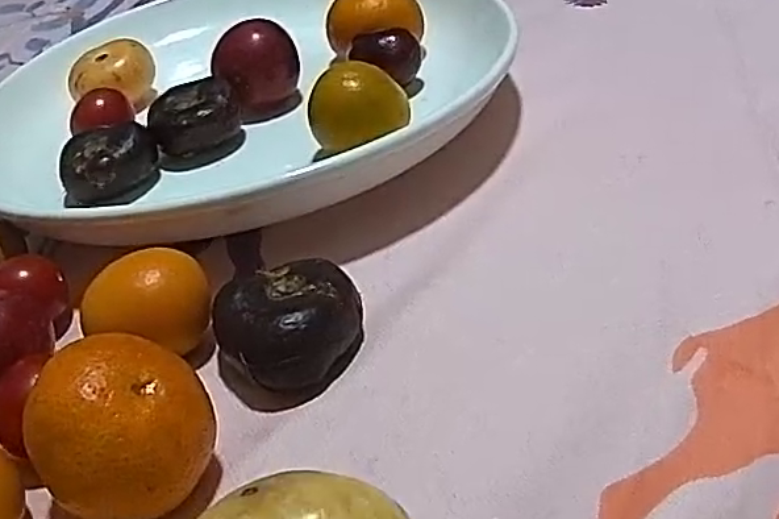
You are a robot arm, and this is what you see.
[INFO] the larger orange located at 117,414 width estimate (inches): 1.8
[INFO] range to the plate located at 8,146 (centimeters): 36.3
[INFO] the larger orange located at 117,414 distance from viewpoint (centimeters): 18.3
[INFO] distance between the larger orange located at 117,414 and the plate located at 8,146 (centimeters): 23.3
